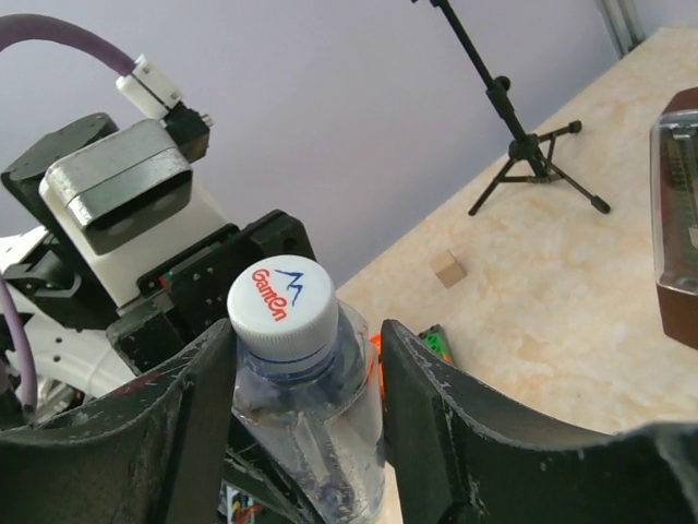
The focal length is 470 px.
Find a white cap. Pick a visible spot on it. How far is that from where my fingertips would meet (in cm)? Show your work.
Where the fingertips would meet: at (310, 330), depth ≈ 14.9 cm
White cap: at (283, 305), depth ≈ 12.9 cm
Forward = object depth − fingertip depth = 12.9 − 14.9 = -2.0 cm
Right of the fingertips ≈ -0.7 cm
Down from the fingertips ≈ -1.0 cm
Straight-line distance = √(forward² + right² + down²) = √((-2.0)² + (-0.7)² + (-1.0)²) = 2.3 cm
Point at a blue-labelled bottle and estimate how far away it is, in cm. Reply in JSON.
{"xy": [308, 381], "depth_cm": 13.4}
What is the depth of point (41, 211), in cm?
22.7
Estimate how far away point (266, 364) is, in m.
0.132
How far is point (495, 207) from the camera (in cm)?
65.6
